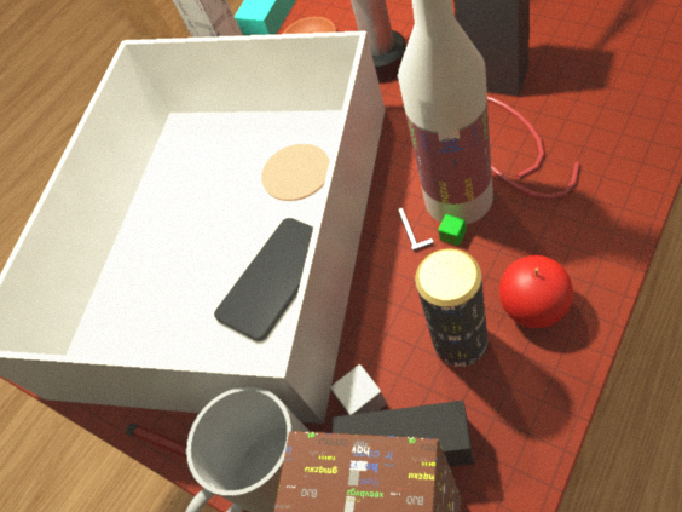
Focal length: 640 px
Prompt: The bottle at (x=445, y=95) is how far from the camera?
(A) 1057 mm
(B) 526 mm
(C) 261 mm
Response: (B) 526 mm

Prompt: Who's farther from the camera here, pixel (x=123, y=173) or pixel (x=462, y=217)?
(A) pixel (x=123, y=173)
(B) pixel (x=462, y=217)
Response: (A) pixel (x=123, y=173)

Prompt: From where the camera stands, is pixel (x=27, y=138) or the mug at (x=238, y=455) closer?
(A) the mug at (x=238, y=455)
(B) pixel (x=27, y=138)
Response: (A) the mug at (x=238, y=455)

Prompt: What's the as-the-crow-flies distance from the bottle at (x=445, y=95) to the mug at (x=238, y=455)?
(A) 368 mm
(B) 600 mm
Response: (A) 368 mm

